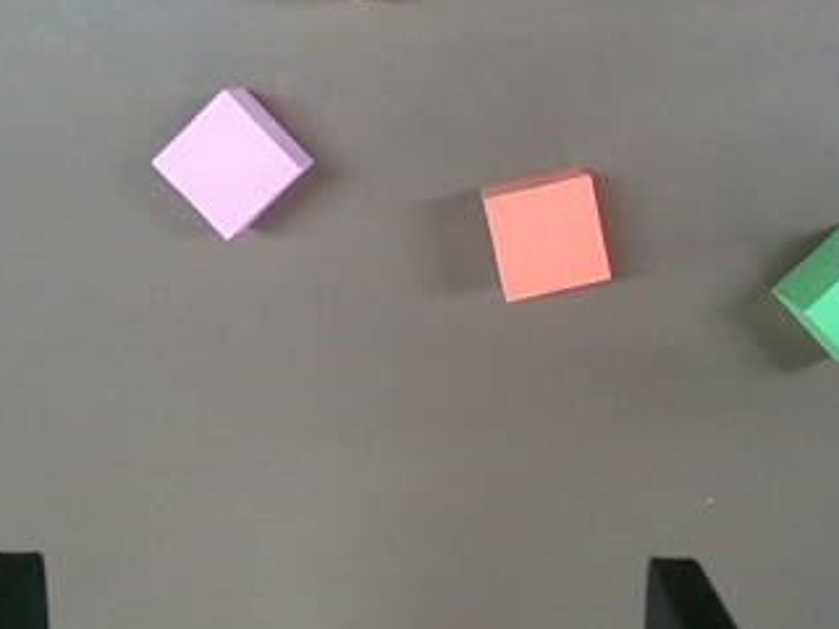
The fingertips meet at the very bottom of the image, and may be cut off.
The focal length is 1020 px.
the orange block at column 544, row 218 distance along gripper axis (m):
0.405
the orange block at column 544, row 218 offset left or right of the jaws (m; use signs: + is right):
0.084
